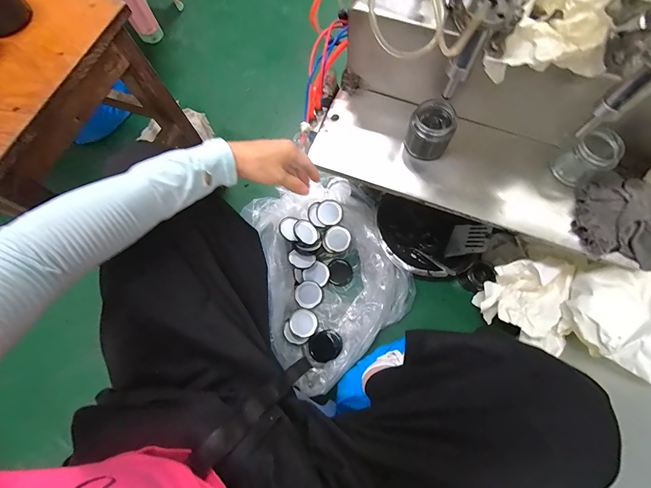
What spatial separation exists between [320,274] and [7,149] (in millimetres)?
546

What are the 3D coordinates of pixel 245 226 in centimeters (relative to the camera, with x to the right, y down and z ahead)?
(-11.9, -2.7, 47.2)

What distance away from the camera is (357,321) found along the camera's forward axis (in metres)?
0.717

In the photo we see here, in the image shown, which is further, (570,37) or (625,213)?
(625,213)

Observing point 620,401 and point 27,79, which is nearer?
point 27,79

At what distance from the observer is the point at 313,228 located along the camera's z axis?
0.773 meters

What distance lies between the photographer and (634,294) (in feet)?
1.525

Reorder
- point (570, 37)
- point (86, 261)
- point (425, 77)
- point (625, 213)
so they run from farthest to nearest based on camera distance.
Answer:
point (425, 77) > point (625, 213) > point (570, 37) > point (86, 261)

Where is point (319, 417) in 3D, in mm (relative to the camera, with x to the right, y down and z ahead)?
(-7, 223, 411)

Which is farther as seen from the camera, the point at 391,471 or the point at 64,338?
the point at 64,338

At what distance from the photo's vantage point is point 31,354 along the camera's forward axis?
0.706 m

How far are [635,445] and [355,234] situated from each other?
0.608 m

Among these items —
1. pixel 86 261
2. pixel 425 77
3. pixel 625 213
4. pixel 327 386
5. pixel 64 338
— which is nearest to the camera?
pixel 86 261

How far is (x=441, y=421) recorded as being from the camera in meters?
0.356

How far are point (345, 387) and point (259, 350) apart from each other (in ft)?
0.930

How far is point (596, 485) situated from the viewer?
0.295 meters

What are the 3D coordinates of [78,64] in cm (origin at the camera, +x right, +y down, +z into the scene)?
(-29.9, -21.8, 39.0)

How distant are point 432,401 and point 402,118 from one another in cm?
44.7

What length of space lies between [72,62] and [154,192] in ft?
0.721

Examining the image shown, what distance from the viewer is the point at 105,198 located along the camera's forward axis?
0.997ft

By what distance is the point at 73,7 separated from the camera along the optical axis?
1.354ft

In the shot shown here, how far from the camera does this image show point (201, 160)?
0.342 meters

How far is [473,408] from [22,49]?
2.209 feet
